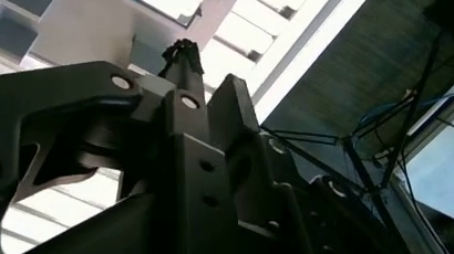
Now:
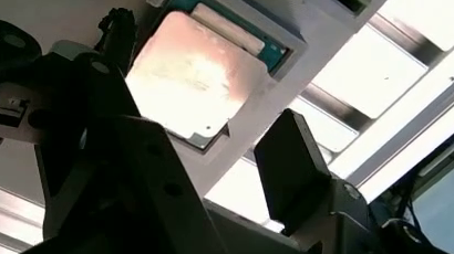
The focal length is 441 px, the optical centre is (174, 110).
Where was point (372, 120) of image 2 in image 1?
[295, 12]
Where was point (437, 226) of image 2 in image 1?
[431, 187]
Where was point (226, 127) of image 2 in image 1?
[199, 9]
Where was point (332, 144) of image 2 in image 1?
[271, 29]
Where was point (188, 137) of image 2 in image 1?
[177, 18]
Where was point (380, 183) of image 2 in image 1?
[307, 58]
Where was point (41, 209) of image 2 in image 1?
hidden
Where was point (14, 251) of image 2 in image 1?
hidden
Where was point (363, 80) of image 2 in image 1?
out of view
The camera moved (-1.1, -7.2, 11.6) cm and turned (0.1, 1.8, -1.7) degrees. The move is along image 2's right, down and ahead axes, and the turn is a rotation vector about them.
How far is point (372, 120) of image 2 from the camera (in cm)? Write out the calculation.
Same point in image 1: (295, 12)
Lens distortion: small
Corrected for the turn = (295, 12) rotated by (-0.1, -1.8, 1.7) degrees = (283, 17)
Disparity in y = 17 - 120 = -103 px
Pixels from centre = 17 - 110 = -93 px
Depth = (focal length * move down - pixels from centre * move ahead) / disparity = (441 * (-7.2) - (-93) * 11.6) / (-103) = (-3175.2 - (-1078.8)) / (-103) = -2096.4 / (-103) = 20.4 cm
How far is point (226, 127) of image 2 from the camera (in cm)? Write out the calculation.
Same point in image 1: (199, 9)
Lens distortion: small
Corrected for the turn = (199, 9) rotated by (-0.1, -1.8, 1.7) degrees = (188, 11)
Disparity in y = 11 - 127 = -116 px
Pixels from centre = 11 - 110 = -99 px
Depth = (focal length * move down - pixels from centre * move ahead) / disparity = (441 * (-7.2) - (-99) * 11.6) / (-116) = (-3175.2 - (-1148.4)) / (-116) = -2026.8 / (-116) = 17.5 cm
